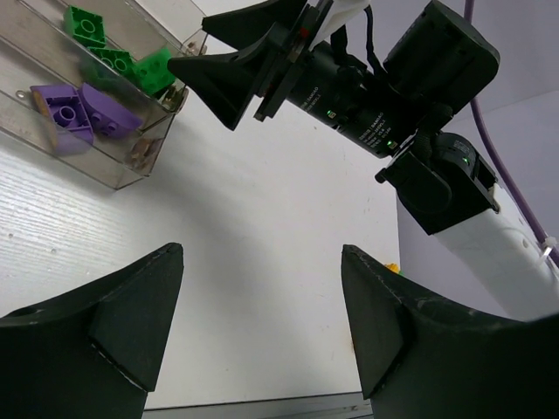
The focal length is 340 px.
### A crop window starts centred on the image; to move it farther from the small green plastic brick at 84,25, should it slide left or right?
right

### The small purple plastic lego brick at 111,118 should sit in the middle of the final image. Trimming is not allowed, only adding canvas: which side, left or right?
left

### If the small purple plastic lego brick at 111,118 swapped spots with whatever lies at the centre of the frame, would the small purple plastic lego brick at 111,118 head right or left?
right

